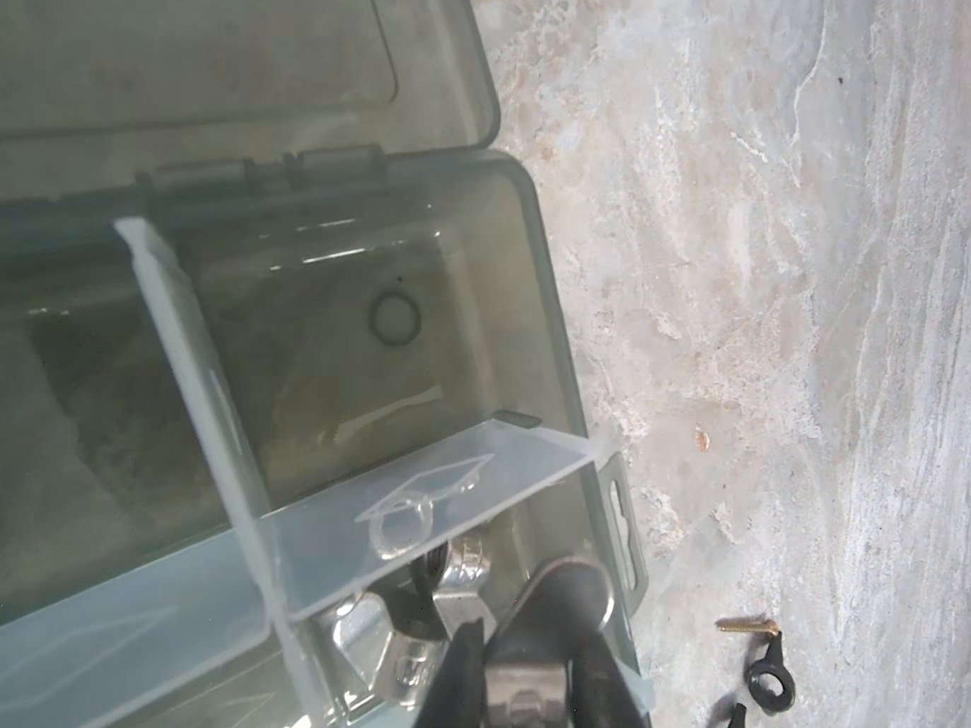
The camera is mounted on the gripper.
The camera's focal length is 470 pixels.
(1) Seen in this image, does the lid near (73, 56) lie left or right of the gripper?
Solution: Left
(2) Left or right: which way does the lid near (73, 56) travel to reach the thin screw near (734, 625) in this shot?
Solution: Right
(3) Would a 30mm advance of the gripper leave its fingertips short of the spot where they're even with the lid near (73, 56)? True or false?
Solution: True
